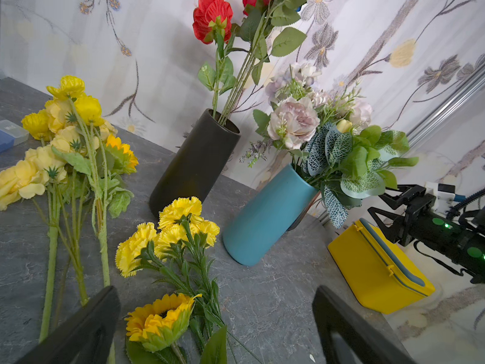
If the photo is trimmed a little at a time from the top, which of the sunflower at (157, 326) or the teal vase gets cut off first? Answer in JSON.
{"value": "the teal vase"}
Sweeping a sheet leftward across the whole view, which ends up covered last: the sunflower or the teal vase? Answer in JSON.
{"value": "the sunflower"}
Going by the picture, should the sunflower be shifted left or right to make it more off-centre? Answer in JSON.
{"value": "left"}
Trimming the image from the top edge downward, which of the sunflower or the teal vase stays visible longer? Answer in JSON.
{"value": "the sunflower"}
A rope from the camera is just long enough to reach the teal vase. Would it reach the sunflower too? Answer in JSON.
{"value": "yes"}
